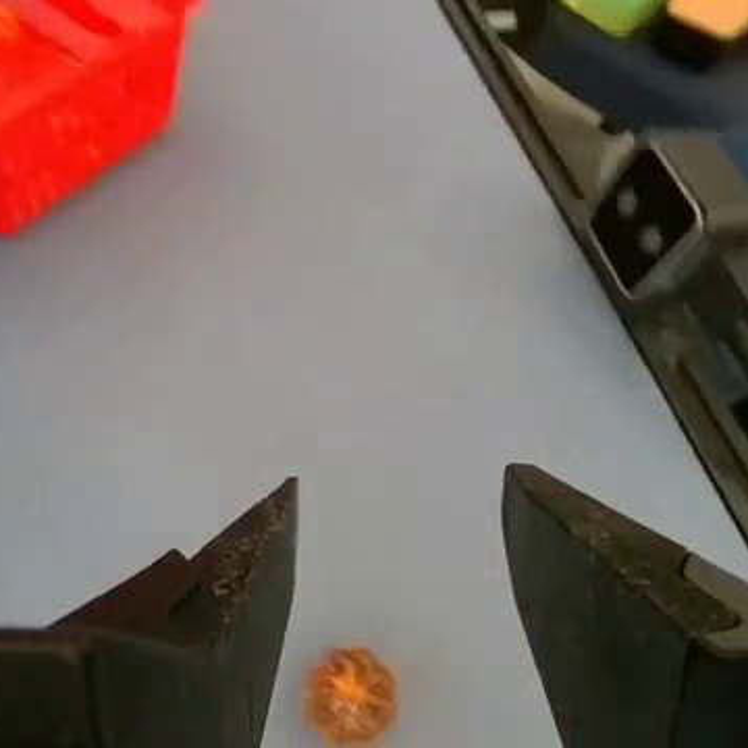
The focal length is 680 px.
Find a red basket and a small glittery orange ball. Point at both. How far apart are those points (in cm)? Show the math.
Red basket: at (1, 144), depth ≈ 20.6 cm
Small glittery orange ball: at (352, 682), depth ≈ 17.1 cm
Difference across the image ≈ 18.4 cm
Depth difference = 20.6 - 17.1 = 3.5 cm
Total distance = √(difference across the image² + depth difference²) = √(18.4² + 3.5²) = 18.7 cm
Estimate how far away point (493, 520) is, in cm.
20.9
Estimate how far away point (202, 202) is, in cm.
26.3
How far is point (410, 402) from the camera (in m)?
0.227
